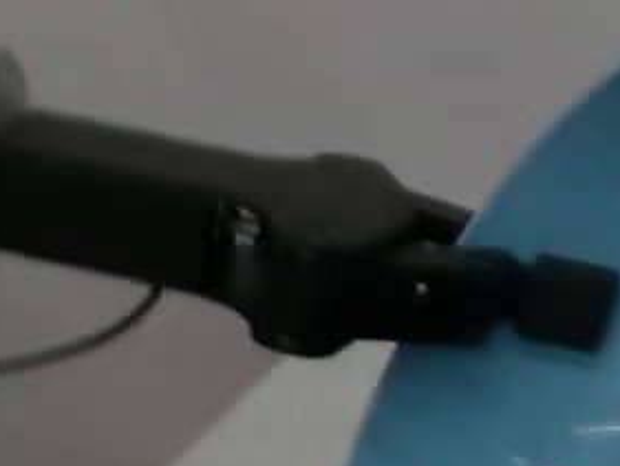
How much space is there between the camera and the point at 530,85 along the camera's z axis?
59.3cm

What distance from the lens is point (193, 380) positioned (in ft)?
3.21

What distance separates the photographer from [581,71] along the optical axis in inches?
22.78

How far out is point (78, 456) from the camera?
996 mm

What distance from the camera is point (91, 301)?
0.96 metres

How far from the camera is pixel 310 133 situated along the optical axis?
72.7 centimetres

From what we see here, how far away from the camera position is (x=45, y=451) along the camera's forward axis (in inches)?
38.94
